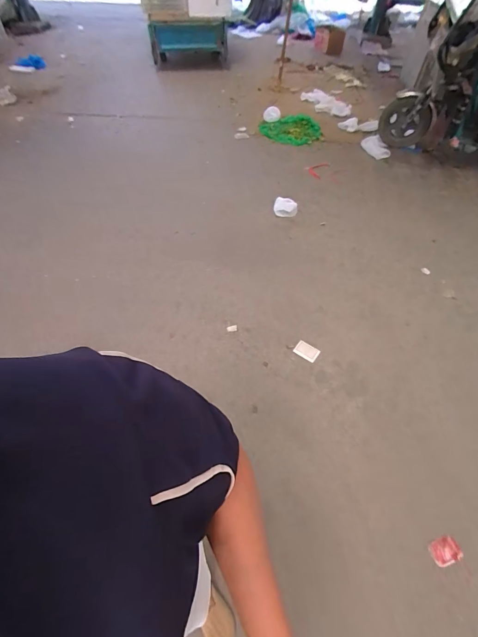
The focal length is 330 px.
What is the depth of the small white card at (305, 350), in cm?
169.1
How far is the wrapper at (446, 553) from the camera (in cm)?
116.0
